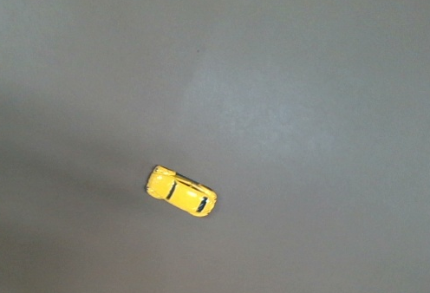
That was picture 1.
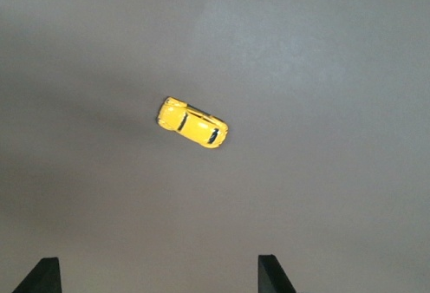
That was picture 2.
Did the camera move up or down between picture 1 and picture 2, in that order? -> down
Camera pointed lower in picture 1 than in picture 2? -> no
